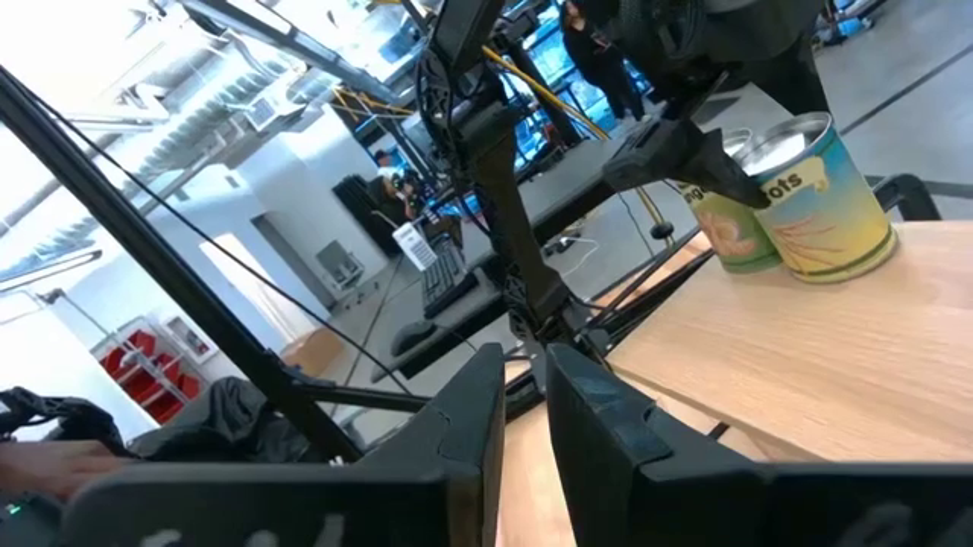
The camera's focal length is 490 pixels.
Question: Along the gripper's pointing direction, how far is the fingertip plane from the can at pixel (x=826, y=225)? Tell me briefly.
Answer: The can at pixel (x=826, y=225): 22.3 cm.

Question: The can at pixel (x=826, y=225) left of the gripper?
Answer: no

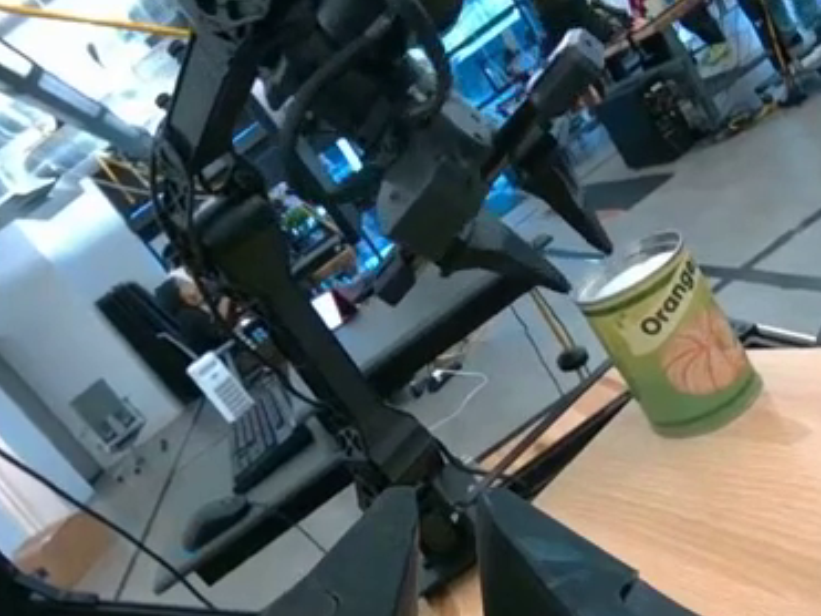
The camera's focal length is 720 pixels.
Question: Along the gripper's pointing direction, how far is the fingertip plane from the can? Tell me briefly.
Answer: The can: 30.0 cm.

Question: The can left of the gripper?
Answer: no

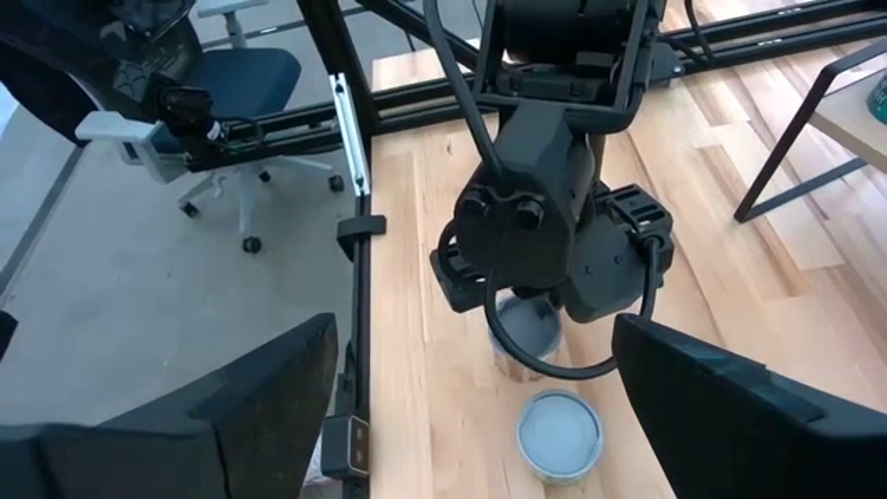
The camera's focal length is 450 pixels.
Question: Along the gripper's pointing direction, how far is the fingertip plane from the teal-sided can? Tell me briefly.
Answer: The teal-sided can: 25.7 cm.

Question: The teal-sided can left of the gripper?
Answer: no

